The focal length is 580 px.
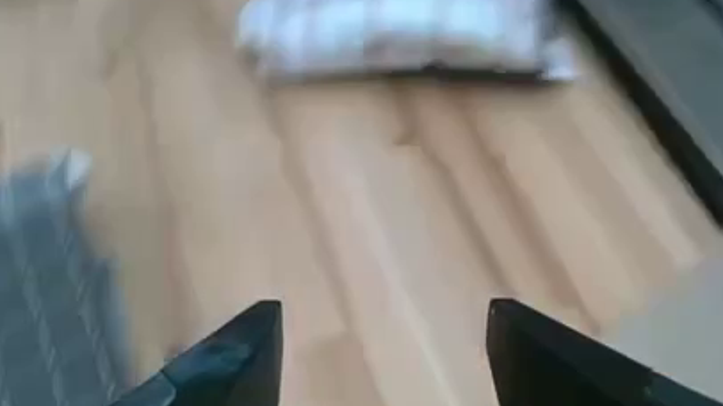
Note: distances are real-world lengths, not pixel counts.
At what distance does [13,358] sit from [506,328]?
1.275 ft

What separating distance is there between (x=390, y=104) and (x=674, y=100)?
26.3 centimetres

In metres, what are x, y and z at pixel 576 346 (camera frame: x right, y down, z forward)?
(0.032, 0.022, 0.088)

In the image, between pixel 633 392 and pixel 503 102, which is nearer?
pixel 633 392

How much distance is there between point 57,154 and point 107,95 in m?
0.070

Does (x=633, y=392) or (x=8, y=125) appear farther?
(x=8, y=125)

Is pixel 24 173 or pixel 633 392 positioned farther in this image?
pixel 24 173

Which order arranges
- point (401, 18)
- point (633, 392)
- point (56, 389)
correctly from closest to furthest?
point (633, 392) < point (56, 389) < point (401, 18)

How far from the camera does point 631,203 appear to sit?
0.490 m

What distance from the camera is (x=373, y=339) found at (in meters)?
0.410

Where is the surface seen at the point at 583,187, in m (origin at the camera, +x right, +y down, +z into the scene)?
(0.184, -0.012, 0.494)

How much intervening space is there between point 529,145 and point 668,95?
15.3 centimetres

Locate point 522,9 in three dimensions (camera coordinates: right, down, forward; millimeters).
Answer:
(135, -163, 506)

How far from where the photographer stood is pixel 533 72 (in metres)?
0.527

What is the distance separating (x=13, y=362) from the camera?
0.373m

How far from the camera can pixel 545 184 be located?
0.492 meters

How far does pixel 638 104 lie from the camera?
0.546 meters

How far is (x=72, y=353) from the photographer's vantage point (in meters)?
0.381

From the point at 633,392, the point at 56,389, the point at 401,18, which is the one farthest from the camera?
the point at 401,18

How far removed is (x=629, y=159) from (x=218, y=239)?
35.5cm

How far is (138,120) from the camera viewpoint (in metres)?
0.486

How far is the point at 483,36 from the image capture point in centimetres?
49.1

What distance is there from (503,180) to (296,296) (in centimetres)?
19.9
